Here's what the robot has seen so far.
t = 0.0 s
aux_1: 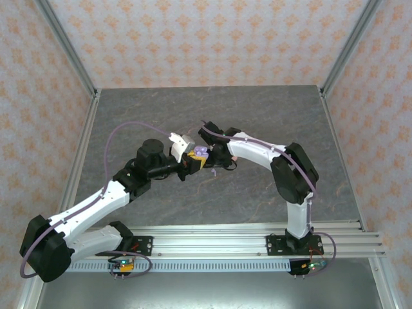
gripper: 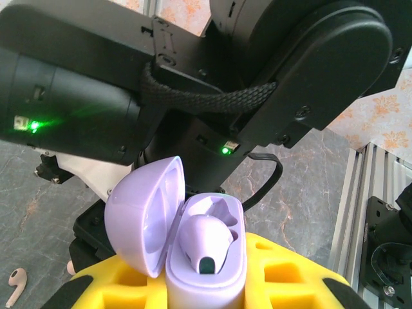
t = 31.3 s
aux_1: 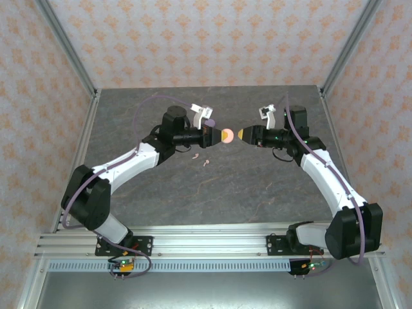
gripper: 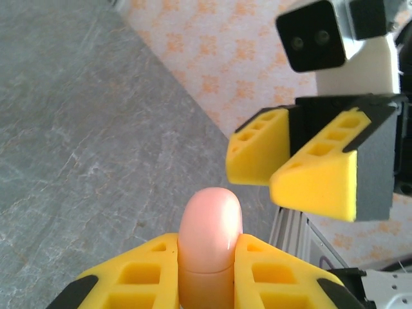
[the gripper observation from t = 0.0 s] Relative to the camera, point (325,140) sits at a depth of 60 centimeters.
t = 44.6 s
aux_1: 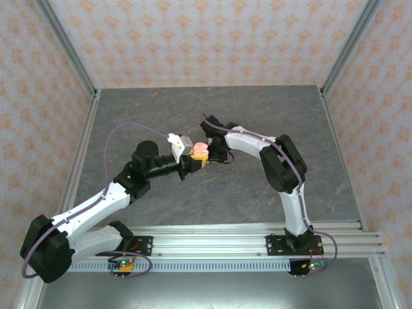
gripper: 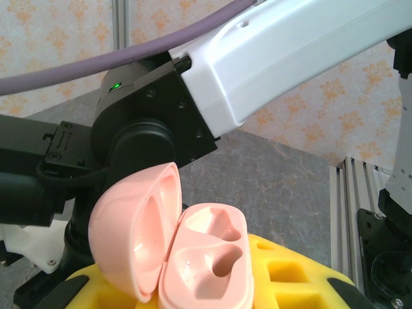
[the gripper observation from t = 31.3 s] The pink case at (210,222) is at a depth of 8 centimeters.
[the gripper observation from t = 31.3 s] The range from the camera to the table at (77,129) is 36 centimeters.
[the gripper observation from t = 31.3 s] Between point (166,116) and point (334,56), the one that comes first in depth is point (334,56).
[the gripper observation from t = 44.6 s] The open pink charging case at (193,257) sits 6 centimeters from the camera.
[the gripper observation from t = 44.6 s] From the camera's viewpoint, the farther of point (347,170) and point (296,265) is point (347,170).
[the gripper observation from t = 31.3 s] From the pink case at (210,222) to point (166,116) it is 46 centimeters.
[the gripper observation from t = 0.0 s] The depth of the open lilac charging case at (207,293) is 5 centimeters.
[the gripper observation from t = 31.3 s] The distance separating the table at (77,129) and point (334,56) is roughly 34 centimeters.
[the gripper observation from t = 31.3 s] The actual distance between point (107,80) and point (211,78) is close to 28 centimeters.
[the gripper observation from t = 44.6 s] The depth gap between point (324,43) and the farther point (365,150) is 51 centimeters.
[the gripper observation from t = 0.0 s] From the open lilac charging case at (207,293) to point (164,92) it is 7 centimeters.
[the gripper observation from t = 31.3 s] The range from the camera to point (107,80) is 46 centimeters.
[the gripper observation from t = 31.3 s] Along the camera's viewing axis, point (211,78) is 66 centimeters out.
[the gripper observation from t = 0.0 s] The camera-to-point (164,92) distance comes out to 10 centimeters.
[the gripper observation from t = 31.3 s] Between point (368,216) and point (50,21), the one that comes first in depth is point (368,216).
